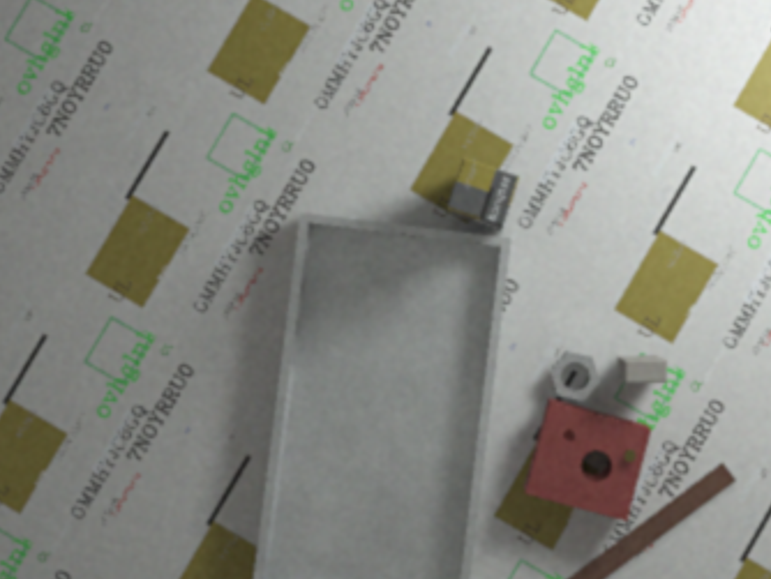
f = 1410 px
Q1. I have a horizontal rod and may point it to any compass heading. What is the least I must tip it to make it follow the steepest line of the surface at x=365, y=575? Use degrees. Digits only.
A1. 0

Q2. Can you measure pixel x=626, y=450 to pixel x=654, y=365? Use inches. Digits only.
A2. 2.7

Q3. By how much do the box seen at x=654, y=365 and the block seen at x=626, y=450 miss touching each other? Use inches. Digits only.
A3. 1.1

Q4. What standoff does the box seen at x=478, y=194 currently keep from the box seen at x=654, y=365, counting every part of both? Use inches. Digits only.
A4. 4.9

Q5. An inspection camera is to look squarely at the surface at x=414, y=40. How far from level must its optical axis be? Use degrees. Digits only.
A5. 90

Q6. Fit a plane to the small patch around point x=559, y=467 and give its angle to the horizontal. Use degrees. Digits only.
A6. 0

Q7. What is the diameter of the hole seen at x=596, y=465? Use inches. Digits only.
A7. 0.9

